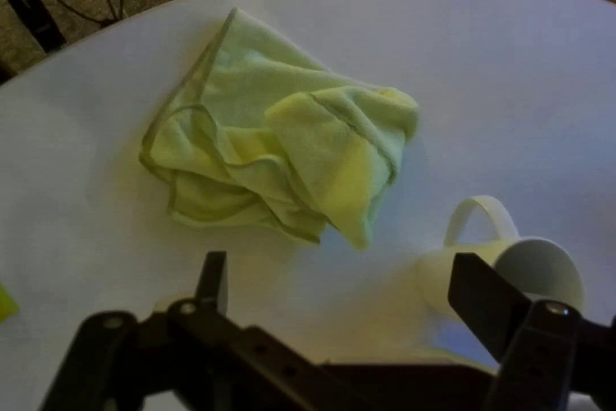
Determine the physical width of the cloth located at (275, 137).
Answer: 7.7 in
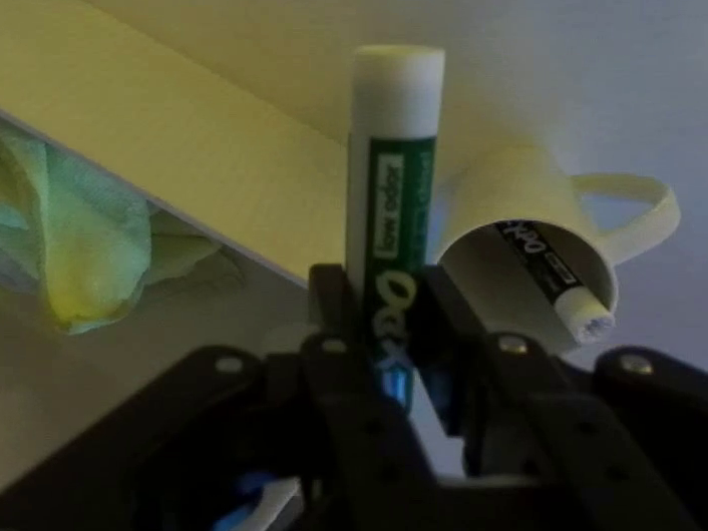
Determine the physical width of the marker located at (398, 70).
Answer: 0.6 in
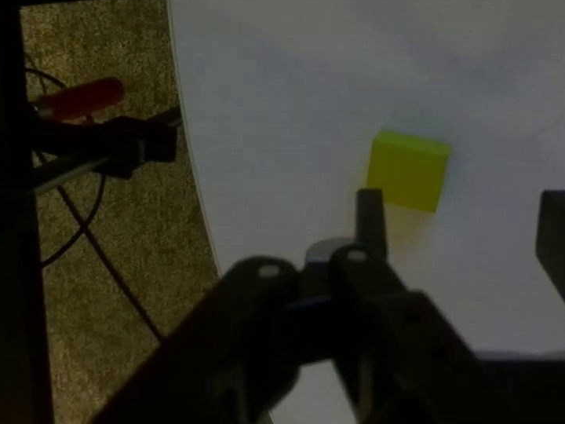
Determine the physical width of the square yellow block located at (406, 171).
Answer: 1.3 in
